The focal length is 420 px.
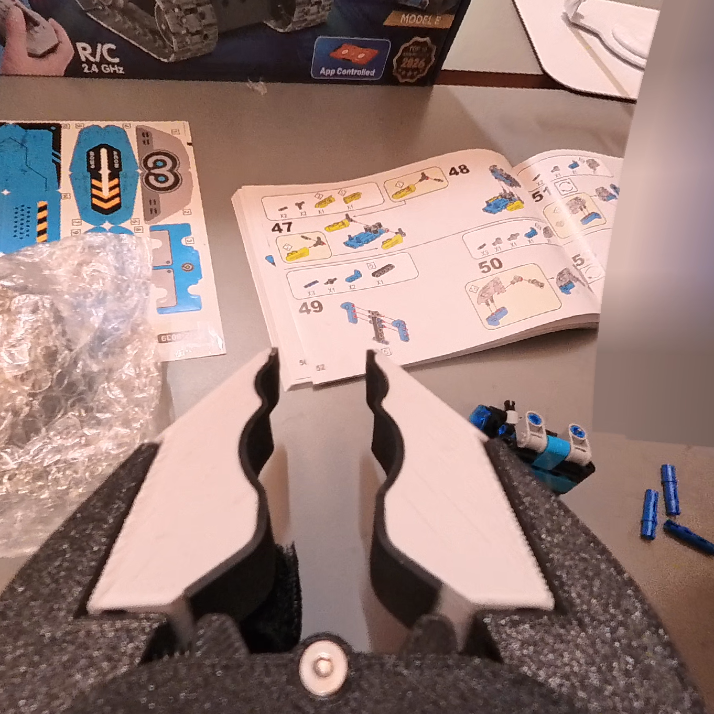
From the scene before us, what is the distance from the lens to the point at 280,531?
0.534 feet

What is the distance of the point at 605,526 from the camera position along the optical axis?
0.194m

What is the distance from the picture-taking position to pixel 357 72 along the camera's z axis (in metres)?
0.317

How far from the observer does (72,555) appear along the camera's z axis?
63 mm

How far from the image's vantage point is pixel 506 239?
247 mm

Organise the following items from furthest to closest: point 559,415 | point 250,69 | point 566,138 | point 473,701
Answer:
point 566,138, point 250,69, point 559,415, point 473,701

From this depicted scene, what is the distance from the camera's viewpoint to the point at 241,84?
299 mm

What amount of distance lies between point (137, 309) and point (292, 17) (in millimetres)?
222

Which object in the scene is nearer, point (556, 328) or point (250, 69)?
point (556, 328)

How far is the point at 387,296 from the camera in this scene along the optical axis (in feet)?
0.751

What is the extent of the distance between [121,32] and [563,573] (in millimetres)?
337

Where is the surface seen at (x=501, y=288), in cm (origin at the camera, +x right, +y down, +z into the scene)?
(7.5, -3.5, 23.4)

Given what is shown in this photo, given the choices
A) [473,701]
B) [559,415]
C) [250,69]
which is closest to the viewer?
[473,701]

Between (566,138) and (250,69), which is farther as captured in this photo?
(566,138)

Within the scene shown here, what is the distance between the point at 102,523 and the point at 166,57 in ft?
1.000

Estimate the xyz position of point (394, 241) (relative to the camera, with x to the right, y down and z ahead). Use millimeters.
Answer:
(20, -64, 247)

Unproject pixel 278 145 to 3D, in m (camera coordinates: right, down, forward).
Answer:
(-0.051, -0.131, 0.277)

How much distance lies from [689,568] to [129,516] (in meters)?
0.235

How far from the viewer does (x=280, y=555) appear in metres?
0.158

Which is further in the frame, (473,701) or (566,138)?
(566,138)

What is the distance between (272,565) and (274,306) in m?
0.152

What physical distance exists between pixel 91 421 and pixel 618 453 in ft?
0.770

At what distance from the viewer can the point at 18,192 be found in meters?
0.217
